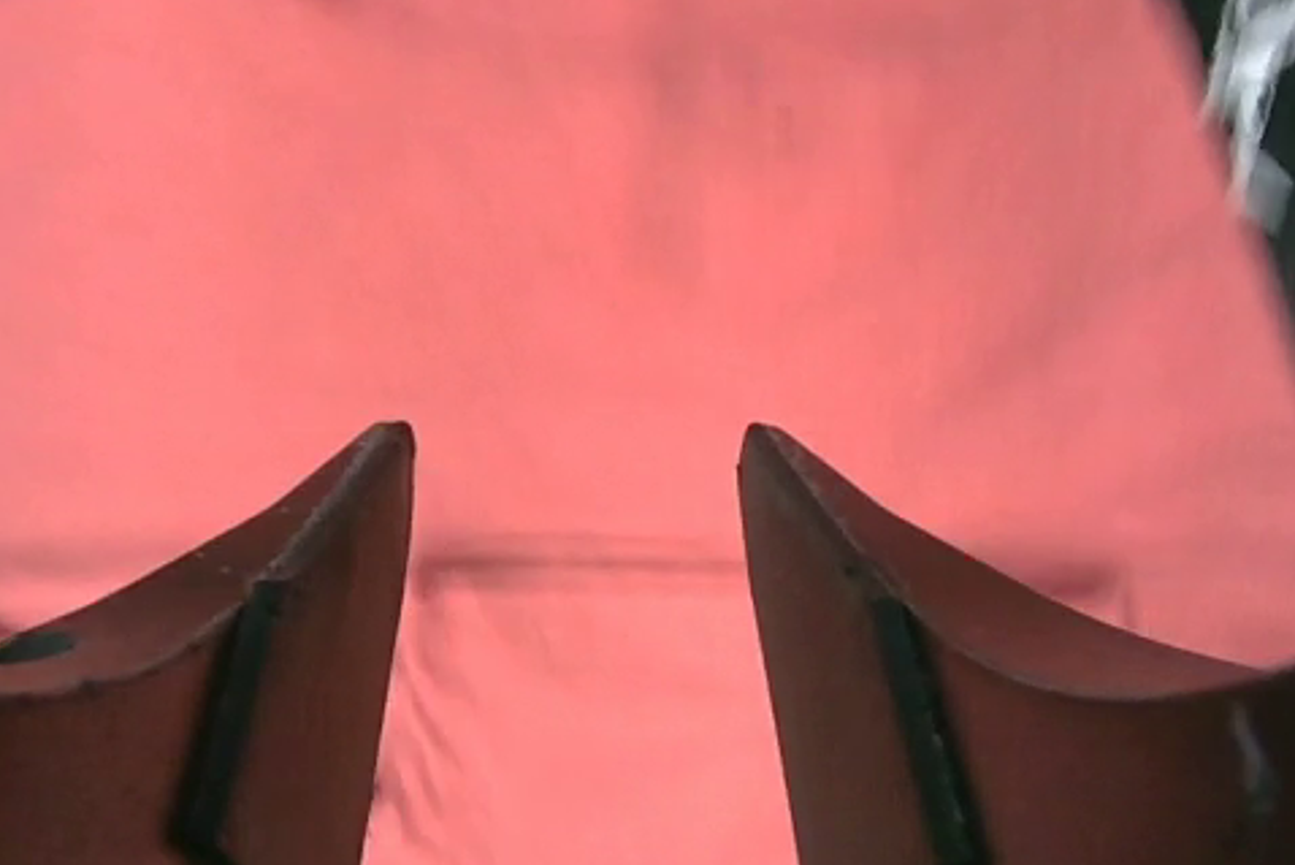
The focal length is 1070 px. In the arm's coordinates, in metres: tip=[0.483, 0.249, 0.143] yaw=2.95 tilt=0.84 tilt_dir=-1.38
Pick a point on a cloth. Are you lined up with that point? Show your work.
Cloth: pixel (697, 63)
Spot straight below the gripper: (767, 342)
Offset right in the picture: about -0.017 m
Offset up in the picture: about 0.068 m
Picture right, in the arm's axes = (cos(yaw), sin(yaw)) = (cos(2.95), sin(2.95)) = (-0.982, 0.190)
Picture up, in the arm's axes = (-sin(yaw), cos(yaw)) = (-0.190, -0.982)
Move = offset right * picture right + offset up * picture up = -0.017 * (-0.982, 0.190) + 0.068 * (-0.190, -0.982) = (0.004, -0.070) m
Goal = tip + move = (0.483, 0.249) + (0.004, -0.070) = (0.487, 0.179) m
Distance to move = sqrt(0.004^2 + (-0.070)^2) = 0.070 m
Lined up (within 0.02 m)? 0.070 >= 0.02, so no
